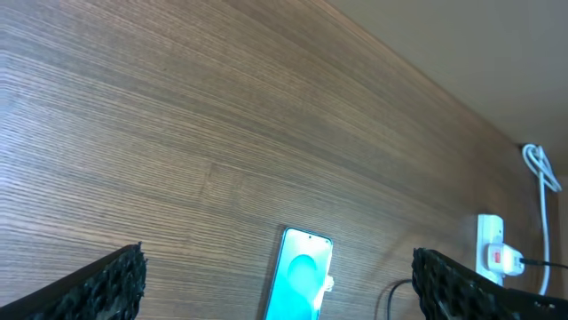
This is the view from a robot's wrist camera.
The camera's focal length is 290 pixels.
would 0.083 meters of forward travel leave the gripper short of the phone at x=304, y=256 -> Yes.
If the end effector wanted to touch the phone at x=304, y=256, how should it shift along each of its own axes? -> 0.024 meters right; 0.174 meters down; 0.180 meters forward.
